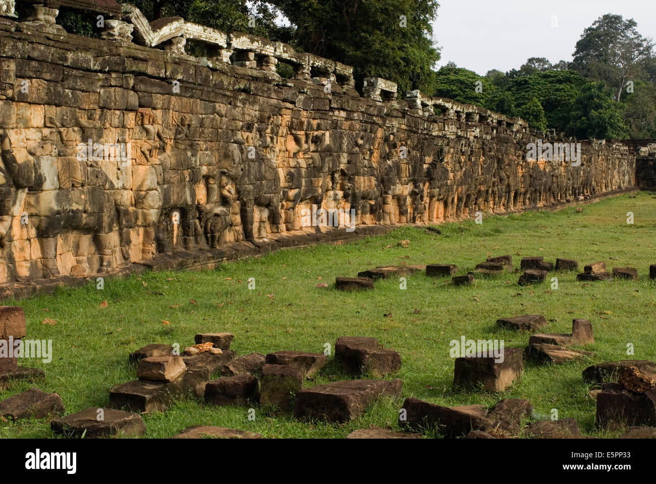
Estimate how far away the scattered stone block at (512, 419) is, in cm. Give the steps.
Edge pixels: (487, 415), (532, 415)
Physical size ≈ 28.0 cm
Size in pixels = 532 - 487 = 45 px
Focal length ≈ 770 px
Depth = focal length · physical size / size in pixels = 770 · 28.0 / 45 = 479.1 cm
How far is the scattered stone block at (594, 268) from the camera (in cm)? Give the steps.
Edge pixels: (583, 269), (606, 266)
Physical size ≈ 31.6 cm
Size in pixels = √((606 - 583)² + (269 - 266)²) = 23 px
Depth = focal length · physical size / size in pixels = 770 · 31.6 / 23 = 1057.9 cm
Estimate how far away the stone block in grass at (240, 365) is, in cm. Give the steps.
Edge pixels: (224, 364), (265, 364)
Physical size ≈ 31.6 cm
Size in pixels = 265 - 224 = 41 px
Depth = focal length · physical size / size in pixels = 770 · 31.6 / 41 = 593.5 cm
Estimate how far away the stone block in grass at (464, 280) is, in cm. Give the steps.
Edge pixels: (452, 282), (474, 278)
Physical size ≈ 30.0 cm
Size in pixels = √((474 - 452)² + (282 - 278)²) = 22 px
Depth = focal length · physical size / size in pixels = 770 · 30.0 / 22 = 1050.0 cm
